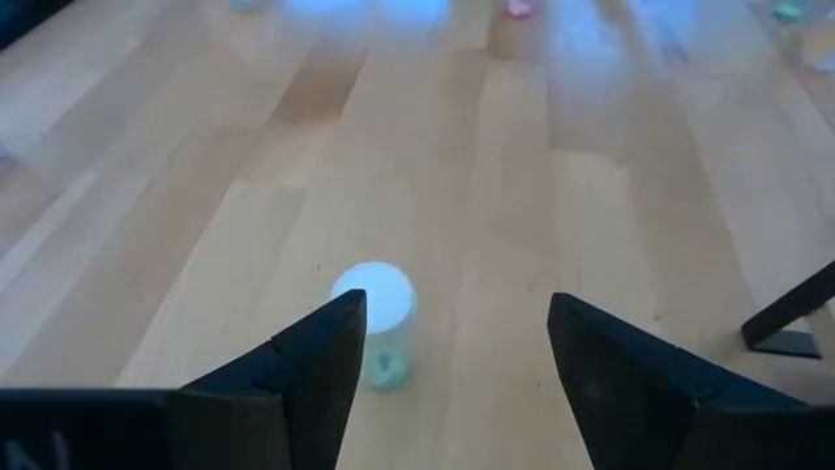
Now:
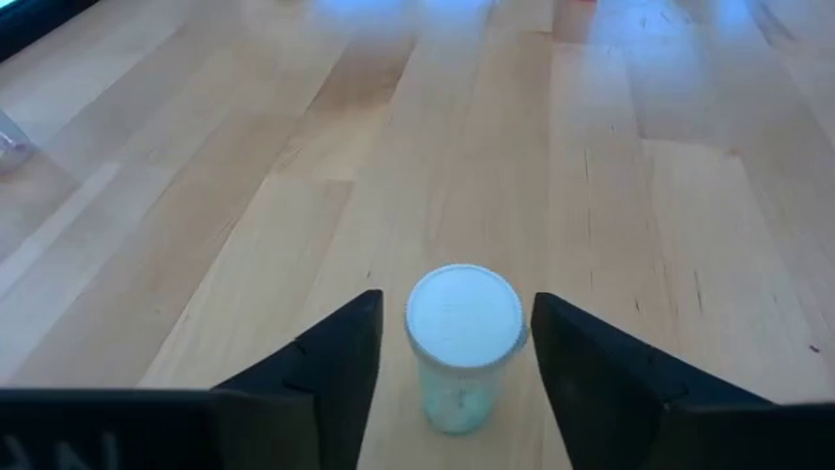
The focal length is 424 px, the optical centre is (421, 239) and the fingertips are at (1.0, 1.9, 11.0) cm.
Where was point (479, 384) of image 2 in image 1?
[397, 349]
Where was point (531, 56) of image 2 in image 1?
[465, 74]
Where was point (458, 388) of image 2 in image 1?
[382, 353]
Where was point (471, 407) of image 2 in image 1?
[394, 368]
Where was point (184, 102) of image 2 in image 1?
[154, 113]
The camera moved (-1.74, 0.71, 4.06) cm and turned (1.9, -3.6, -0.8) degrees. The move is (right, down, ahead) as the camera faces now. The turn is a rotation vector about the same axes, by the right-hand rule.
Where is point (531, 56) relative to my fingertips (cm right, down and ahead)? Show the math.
Same point in image 1: (465, 74)
Lens distortion: small
Corrected for the turn = (465, 74) rotated by (-1.9, 3.6, 0.8) degrees = (494, 89)
Parallax in x = 494 - 531 = -37 px
Pixels from centre = 494 - 421 = 73 px
Depth = (focal length * move right - pixels from centre * move ahead) / parallax = (424 * (-1.74) - 73 * 4.06) / (-37) = (-737.76 - 296.38) / (-37) = -1034.14 / (-37) = 27.9 cm
Right of the camera = (x - centre x) * depth / focal length = (531 - 421) * 27.9 / 424 = 7.2 cm
Down from the camera = (y - centre y) * depth / focal length = (56 - 239) * 27.9 / 424 = -12.0 cm
From the fingertips = (right, down, depth) - fingertips = (7.2, -12.0, 27.9) - (1.0, 1.9, 11.0) = (6.2, -13.9, 16.9) cm
Between the fingers? no
